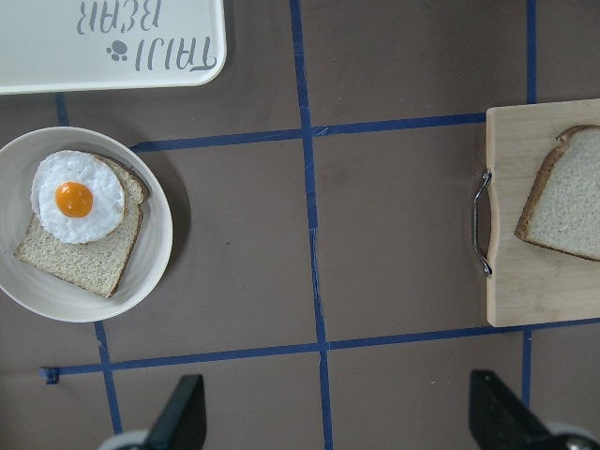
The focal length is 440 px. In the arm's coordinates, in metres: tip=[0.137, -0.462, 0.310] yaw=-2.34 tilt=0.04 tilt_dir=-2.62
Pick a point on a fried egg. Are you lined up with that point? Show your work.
Fried egg: pixel (78, 199)
Going straight down, the gripper lands at: (303, 243)
Offset right in the image ≈ -0.220 m
Offset up in the image ≈ 0.055 m
Image right, in the arm's axes = (cos(yaw), sin(yaw)) = (cos(-2.34), sin(-2.34)) = (-0.696, -0.718)
Image up, in the arm's axes = (-sin(yaw), cos(yaw)) = (0.718, -0.696)
Move = offset right × image right + offset up × image up = -0.220 × (-0.696, -0.718) + 0.055 × (0.718, -0.696) = (0.193, 0.120) m
Goal = tip + move = (0.137, -0.462) + (0.193, 0.120) = (0.330, -0.342) m
Distance to move = √(0.193² + 0.120²) = 0.227 m
Lined up (within 0.02 m)? 0.227 ≥ 0.02, so no
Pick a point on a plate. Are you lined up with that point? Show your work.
Plate: pixel (44, 294)
Going straight down, the gripper lands at: (303, 243)
Offset right in the image ≈ -0.274 m
Offset up in the image ≈ -0.046 m
Image right, in the arm's axes = (cos(yaw), sin(yaw)) = (cos(-2.34), sin(-2.34)) = (-0.696, -0.718)
Image up, in the arm's axes = (-sin(yaw), cos(yaw)) = (0.718, -0.696)
Move = offset right × image right + offset up × image up = -0.274 × (-0.696, -0.718) + (-0.046) × (0.718, -0.696) = (0.158, 0.229) m
Goal = tip + move = (0.137, -0.462) + (0.158, 0.229) = (0.295, -0.233) m
Distance to move = √(0.158² + 0.229²) = 0.278 m
Lined up (within 0.02 m)? 0.278 ≥ 0.02, so no
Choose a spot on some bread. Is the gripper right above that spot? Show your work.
Bread: pixel (95, 264)
Going straight down, the gripper lands at: (303, 243)
Offset right in the image ≈ -0.216 m
Offset up in the image ≈ -0.014 m
Image right, in the arm's axes = (cos(yaw), sin(yaw)) = (cos(-2.34), sin(-2.34)) = (-0.696, -0.718)
Image up, in the arm's axes = (-sin(yaw), cos(yaw)) = (0.718, -0.696)
Move = offset right × image right + offset up × image up = -0.216 × (-0.696, -0.718) + (-0.014) × (0.718, -0.696) = (0.140, 0.165) m
Goal = tip + move = (0.137, -0.462) + (0.140, 0.165) = (0.277, -0.297) m
Distance to move = √(0.140² + 0.165²) = 0.216 m
Lined up (within 0.02 m)? 0.216 ≥ 0.02, so no
